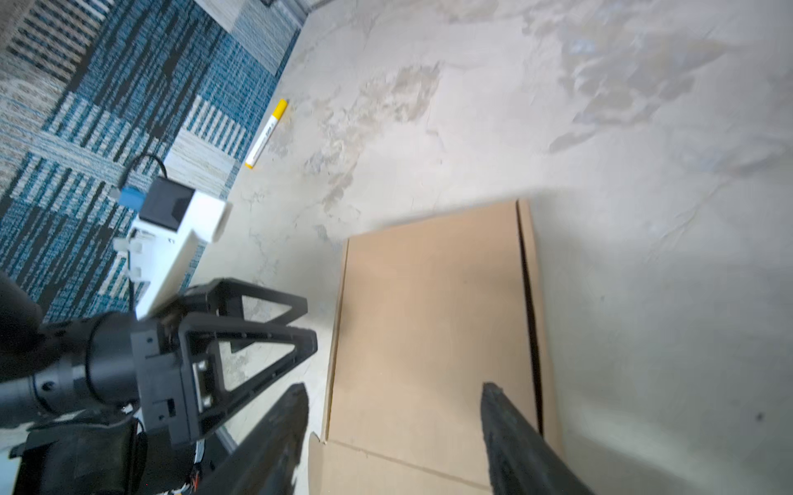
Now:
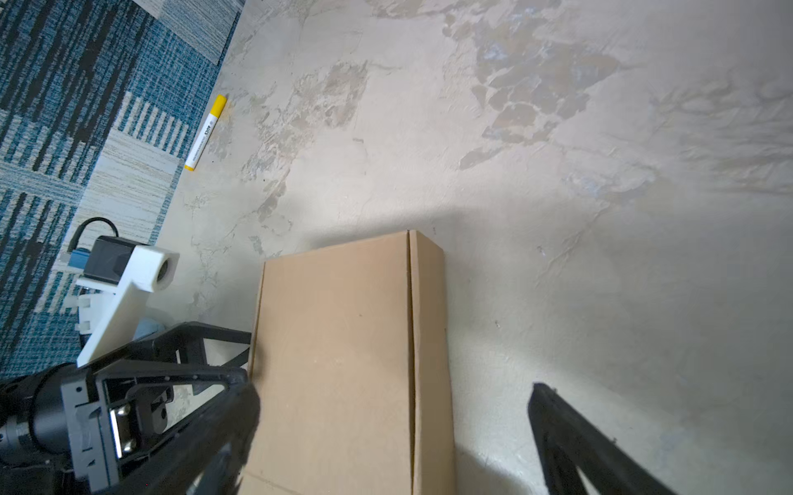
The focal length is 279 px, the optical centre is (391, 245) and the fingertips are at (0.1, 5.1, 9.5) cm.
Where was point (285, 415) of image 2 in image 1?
[378, 382]
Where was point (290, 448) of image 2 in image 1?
[386, 415]
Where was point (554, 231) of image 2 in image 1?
[664, 206]
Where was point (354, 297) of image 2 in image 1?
[454, 266]
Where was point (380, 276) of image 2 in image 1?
[484, 244]
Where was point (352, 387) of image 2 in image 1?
[459, 352]
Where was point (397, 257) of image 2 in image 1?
[506, 224]
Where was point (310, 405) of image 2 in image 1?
[408, 372]
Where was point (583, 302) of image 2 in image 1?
[706, 275]
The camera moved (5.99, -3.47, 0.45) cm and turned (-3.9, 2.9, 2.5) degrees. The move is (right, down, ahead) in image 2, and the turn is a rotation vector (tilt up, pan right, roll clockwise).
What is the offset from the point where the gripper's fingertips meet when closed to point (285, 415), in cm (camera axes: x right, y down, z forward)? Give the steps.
In image 1: (378, 382)
Lens distortion: small
Corrected for the turn = (378, 382) rotated by (3.9, -2.9, -2.5) degrees = (370, 360)
Shift in x = 370 − 285 = 85 px
Pixels from centre = 370 − 391 = -21 px
Depth = (focal length × move right − pixels from centre × move ahead) ÷ shift = (279 × 5.99 − (-21) × 0.45) ÷ 85 = (1671.21 − (-9.45)) ÷ 85 = 1680.66 ÷ 85 = 19.8 cm
Right of the camera ≈ -7.5 cm
Down from the camera ≈ 11.3 cm
From the fingertips = (right, down, depth) − fingertips = (-7.5, 11.3, 19.8) − (0.1, 5.1, 9.5) = (-7.6, 6.2, 10.3) cm
Would the fingertips close on that exact spot? no
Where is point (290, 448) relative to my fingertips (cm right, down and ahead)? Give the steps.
In image 1: (386, 415)
Lens distortion: small
Corrected for the turn = (386, 415) rotated by (3.9, -2.9, -2.5) degrees = (379, 391)
Shift in x = 379 − 290 = 89 px
Pixels from centre = 379 − 391 = -12 px
Depth = (focal length × move right − pixels from centre × move ahead) ÷ shift = (279 × 5.99 − (-12) × 0.45) ÷ 89 = (1671.21 − (-5.4)) ÷ 89 = 1676.61 ÷ 89 = 18.8 cm
Right of the camera ≈ -6.8 cm
Down from the camera ≈ 12.8 cm
From the fingertips = (right, down, depth) − fingertips = (-6.8, 12.8, 18.8) − (0.1, 5.1, 9.5) = (-6.9, 7.7, 9.3) cm
Would the fingertips close on that exact spot? no
